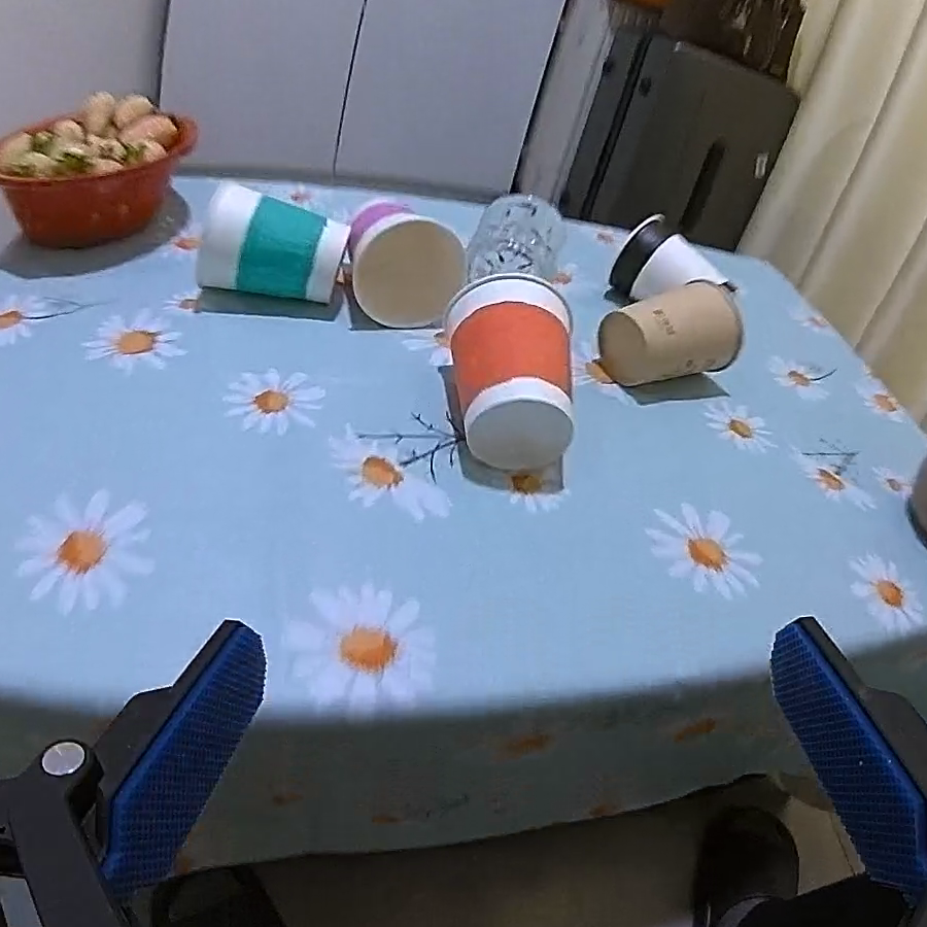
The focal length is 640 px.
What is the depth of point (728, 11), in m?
1.053
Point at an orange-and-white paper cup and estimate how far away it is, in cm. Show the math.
Position in the image: (510, 320)
Edge pixels: (455, 374), (570, 371)
Size in pixels = √((570 - 455)² + (374 - 371)²) = 115 px
Physical size ≈ 5.9 cm
Distance from the camera = focal length × physical size / size in pixels = 640 × 5.9 / 115 = 32.8 cm
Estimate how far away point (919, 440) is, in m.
0.507
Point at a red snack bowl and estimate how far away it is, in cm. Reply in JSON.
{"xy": [81, 209], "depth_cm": 35.2}
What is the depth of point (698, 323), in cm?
41.4
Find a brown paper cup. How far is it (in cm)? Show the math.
Position in the image: (687, 330)
Edge pixels: (662, 294), (677, 376)
Size in pixels = √((677 - 662)² + (376 - 294)²) = 83 px
Physical size ≈ 5.6 cm
Distance from the camera = focal length × physical size / size in pixels = 640 × 5.6 / 83 = 43.2 cm
